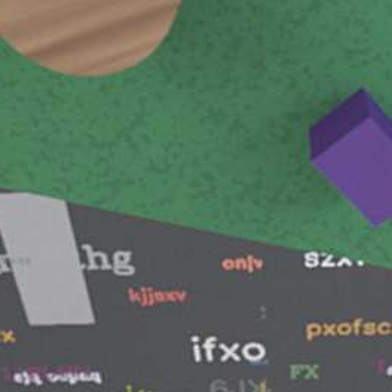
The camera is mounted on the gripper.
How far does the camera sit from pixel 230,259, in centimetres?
The camera is separated from pixel 230,259 by 25.3 centimetres.

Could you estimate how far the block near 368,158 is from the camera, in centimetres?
Measured from the camera, the block near 368,158 is 19.9 centimetres away.

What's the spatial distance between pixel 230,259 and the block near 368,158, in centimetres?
The direct distance between pixel 230,259 and the block near 368,158 works out to 7.5 centimetres.

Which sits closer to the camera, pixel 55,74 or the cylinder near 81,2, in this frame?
Of pixel 55,74 and the cylinder near 81,2, nearest the camera position is the cylinder near 81,2.

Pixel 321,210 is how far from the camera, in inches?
The z-distance from the camera to pixel 321,210 is 9.3 inches.

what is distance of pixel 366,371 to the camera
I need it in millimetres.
From where the picture was taken, pixel 366,371 is about 277 millimetres away.

